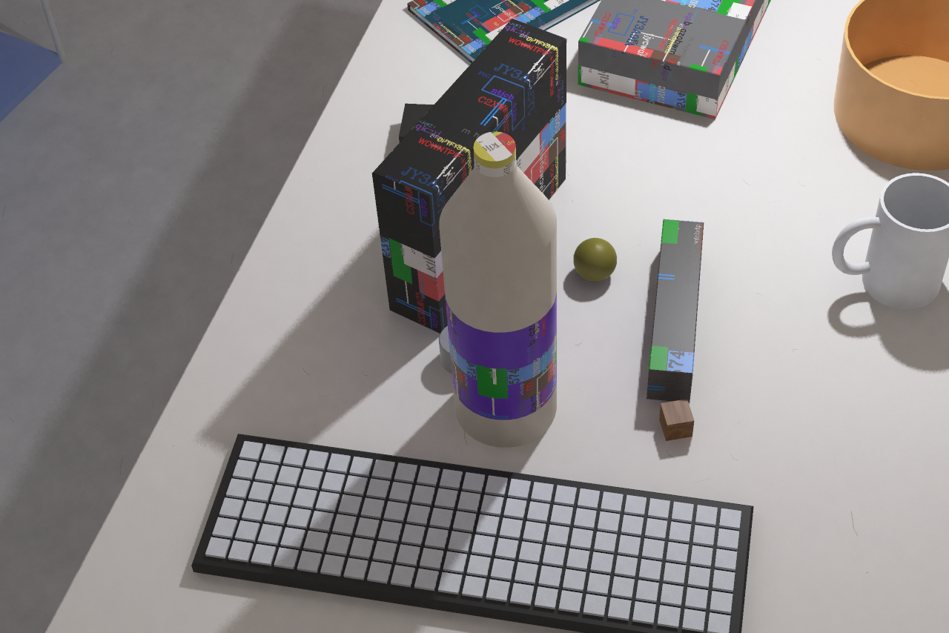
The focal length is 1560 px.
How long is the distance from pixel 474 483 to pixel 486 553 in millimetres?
67

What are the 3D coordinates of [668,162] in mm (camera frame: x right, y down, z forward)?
(189, -150, 1524)

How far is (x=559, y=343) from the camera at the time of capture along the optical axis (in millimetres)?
1387

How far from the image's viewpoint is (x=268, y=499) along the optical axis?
1.28 metres

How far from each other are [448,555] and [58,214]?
1472 mm

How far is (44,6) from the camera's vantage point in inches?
104.03

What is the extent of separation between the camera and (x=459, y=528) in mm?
1250

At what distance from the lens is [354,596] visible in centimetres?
123.0

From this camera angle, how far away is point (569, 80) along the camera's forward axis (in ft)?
5.26

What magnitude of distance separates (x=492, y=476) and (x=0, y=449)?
1.17m

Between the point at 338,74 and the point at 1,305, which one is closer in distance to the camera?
the point at 1,305

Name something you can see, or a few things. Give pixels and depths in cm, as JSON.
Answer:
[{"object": "bottle", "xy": [500, 298], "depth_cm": 116.7}, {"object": "box", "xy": [675, 311], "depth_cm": 135.0}]

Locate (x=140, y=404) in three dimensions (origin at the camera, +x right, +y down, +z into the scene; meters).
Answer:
(-0.483, 0.127, 2.259)

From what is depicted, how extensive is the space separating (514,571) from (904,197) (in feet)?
1.60

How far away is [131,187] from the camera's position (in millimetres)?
2540

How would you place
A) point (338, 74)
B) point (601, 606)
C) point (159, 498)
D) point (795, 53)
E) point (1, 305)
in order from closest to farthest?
point (601, 606) → point (159, 498) → point (795, 53) → point (1, 305) → point (338, 74)

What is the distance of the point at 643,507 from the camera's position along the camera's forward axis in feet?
4.12

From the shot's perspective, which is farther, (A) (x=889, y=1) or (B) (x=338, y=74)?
(B) (x=338, y=74)
